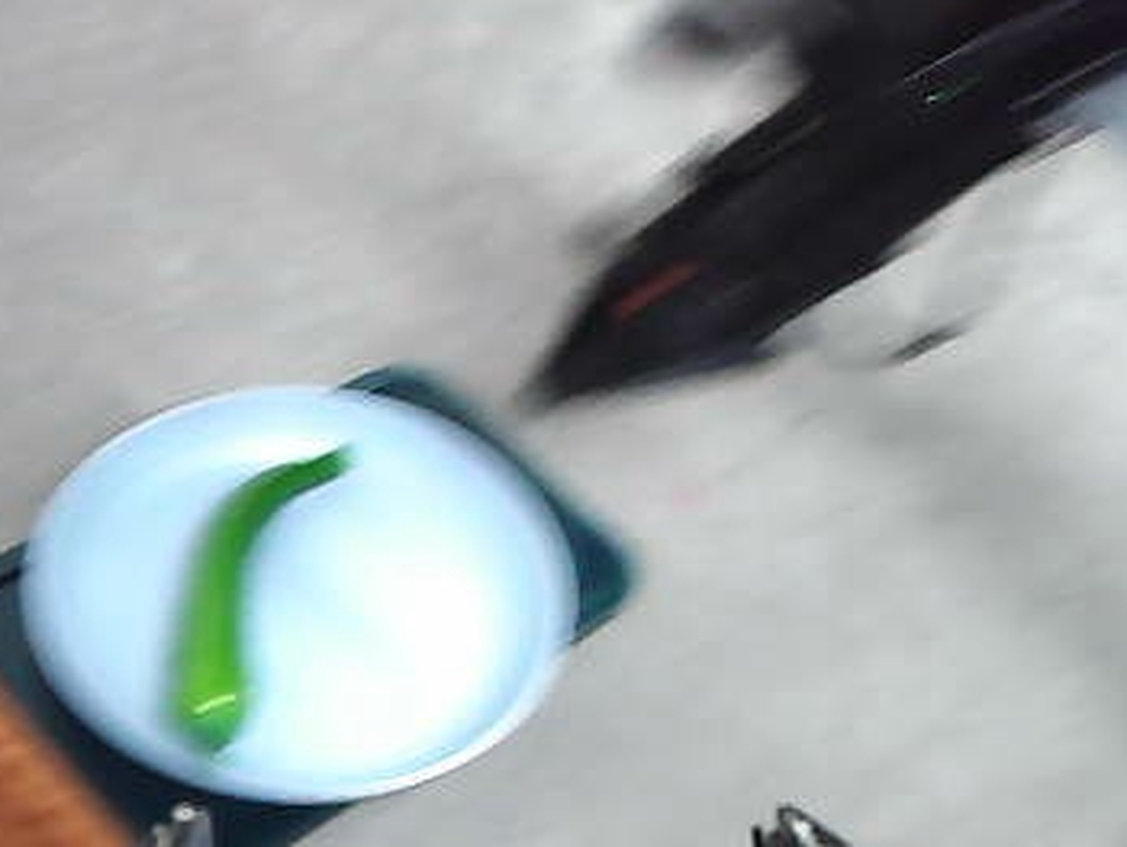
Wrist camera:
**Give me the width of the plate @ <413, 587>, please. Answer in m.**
0.220 metres.

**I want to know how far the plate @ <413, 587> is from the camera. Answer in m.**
0.599 metres.

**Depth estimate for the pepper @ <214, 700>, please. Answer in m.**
0.520 metres.

